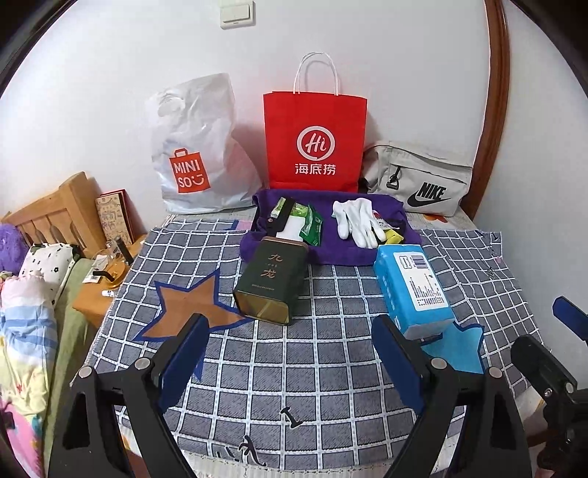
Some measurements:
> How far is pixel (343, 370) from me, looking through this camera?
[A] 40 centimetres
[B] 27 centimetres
B
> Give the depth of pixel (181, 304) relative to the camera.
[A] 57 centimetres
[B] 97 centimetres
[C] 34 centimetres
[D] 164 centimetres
C
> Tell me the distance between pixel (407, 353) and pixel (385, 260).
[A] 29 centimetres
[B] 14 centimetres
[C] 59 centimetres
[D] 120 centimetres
A
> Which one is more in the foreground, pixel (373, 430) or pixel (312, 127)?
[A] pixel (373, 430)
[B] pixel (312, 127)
A
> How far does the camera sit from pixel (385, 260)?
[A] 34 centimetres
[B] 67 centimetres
A
